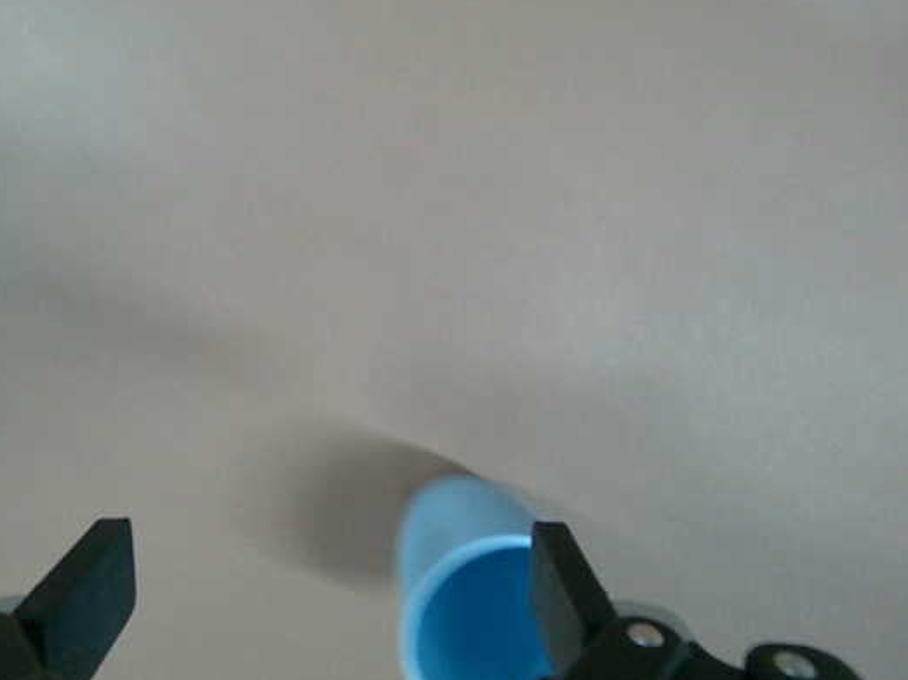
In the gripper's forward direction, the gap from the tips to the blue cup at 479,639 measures 112 millimetres.
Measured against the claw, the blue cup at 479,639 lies right.
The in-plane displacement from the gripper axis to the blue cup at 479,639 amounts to 55 millimetres right and 89 millimetres down.
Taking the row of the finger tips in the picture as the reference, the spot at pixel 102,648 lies below it.
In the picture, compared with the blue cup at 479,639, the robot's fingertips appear higher.
